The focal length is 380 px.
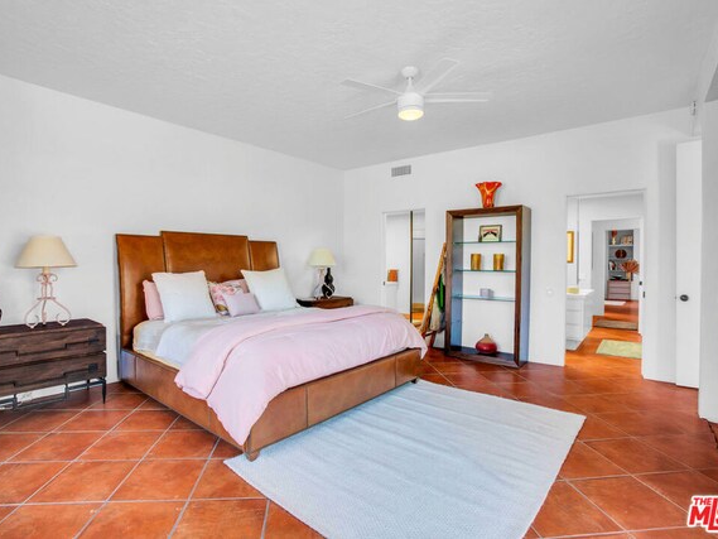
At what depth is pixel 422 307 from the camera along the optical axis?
962cm

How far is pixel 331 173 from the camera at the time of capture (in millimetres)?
6700

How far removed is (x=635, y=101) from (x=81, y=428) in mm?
5897

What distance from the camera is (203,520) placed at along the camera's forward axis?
1933 mm

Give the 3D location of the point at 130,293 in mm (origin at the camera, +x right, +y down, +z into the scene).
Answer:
(-2400, 251, 3927)

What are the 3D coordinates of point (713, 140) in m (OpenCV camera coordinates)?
(2.69, -0.98, 3.03)

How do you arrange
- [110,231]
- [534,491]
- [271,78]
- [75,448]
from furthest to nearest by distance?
[110,231] → [271,78] → [75,448] → [534,491]

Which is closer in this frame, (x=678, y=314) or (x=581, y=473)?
(x=581, y=473)

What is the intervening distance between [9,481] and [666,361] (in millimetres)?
5773

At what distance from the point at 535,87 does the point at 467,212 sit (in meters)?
1.85

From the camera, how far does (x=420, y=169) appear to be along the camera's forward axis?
6019 mm

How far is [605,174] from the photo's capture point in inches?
182

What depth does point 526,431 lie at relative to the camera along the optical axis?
9.78 feet

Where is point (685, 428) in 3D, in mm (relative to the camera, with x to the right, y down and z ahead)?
(2539, 1238, 3092)

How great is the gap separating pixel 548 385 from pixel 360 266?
3.54 m

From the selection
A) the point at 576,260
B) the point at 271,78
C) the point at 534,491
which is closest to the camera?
the point at 534,491

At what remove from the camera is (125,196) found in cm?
406

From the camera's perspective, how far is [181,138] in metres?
4.52

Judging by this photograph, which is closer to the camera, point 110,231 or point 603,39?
point 603,39

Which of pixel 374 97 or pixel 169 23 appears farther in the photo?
pixel 374 97

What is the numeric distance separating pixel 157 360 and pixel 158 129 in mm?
2652

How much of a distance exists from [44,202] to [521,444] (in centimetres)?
458

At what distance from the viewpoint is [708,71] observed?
3.05 m
